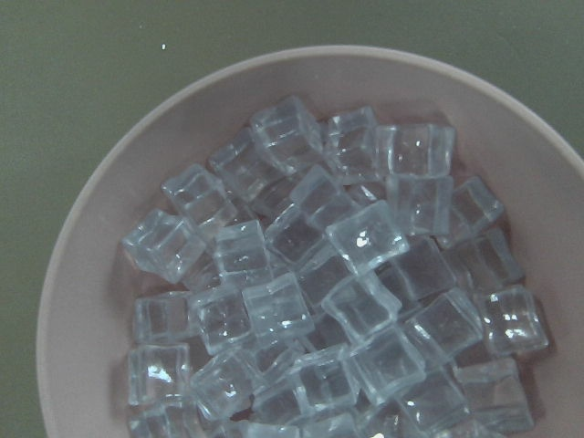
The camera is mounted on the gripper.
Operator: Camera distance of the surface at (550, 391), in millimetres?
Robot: 166
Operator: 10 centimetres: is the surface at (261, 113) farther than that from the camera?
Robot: Yes.
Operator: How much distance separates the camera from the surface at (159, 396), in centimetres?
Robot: 17.5
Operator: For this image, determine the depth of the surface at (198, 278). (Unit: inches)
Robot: 7.1
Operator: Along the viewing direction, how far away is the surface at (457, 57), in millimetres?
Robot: 238
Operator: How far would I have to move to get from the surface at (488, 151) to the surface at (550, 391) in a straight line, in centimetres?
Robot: 9.8
